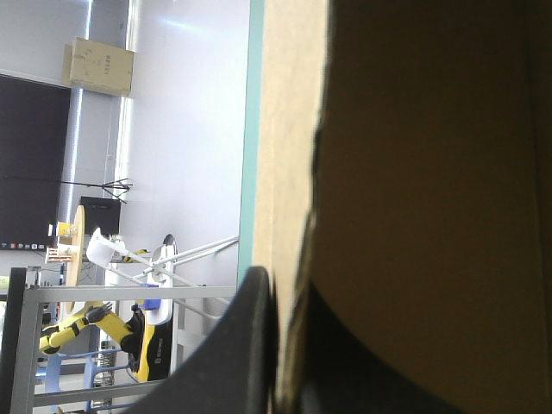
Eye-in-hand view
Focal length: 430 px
How much distance separates the camera from the spot at pixel (x=101, y=78)?
[A] 1.59 metres
[B] 2.61 metres
[C] 7.00 metres
[D] 4.28 metres
-> [D] 4.28 metres
Along the viewing direction, how far away is the spot at pixel (x=185, y=378)?
[A] 0.13 metres
[B] 0.07 metres
-> [B] 0.07 metres
What is the depth value of the spot at pixel (x=12, y=107)?
[A] 1.04 metres
[B] 2.03 metres
[C] 7.70 metres
[D] 3.95 metres
-> [D] 3.95 metres
More than 5.7 metres between the camera and the spot at pixel (x=29, y=205)?
[A] No
[B] Yes
-> [A] No
